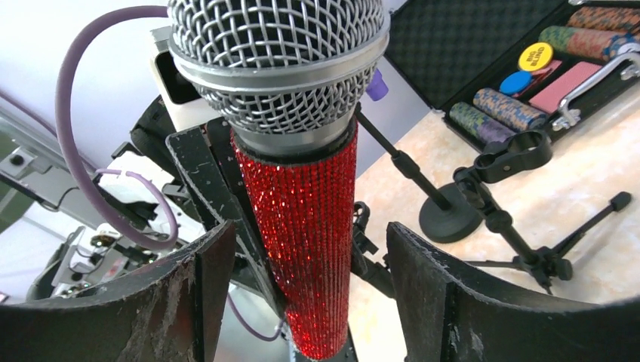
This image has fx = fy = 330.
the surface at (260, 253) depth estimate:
6in
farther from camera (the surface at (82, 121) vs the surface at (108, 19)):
the surface at (82, 121)
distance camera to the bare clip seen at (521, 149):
10in
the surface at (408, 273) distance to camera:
4in
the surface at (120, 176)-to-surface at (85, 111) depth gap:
11in
